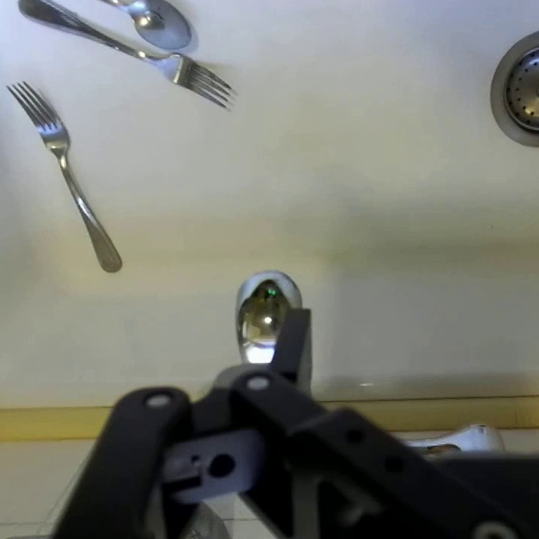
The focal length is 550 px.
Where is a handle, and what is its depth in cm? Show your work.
Location: (109, 258)
Endpoints: (59, 158), (115, 271)
Apparent size = √((115 − 59)² + (271 − 158)²) = 126 px
True size ≈ 13.4 cm
Distance = focal length × true size ÷ apparent size = 550 × 13.4 ÷ 126 = 58.5 cm
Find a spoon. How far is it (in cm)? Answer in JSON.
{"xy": [162, 26], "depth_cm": 51.4}
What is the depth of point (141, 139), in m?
0.571
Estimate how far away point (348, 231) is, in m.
0.611
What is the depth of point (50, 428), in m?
0.511
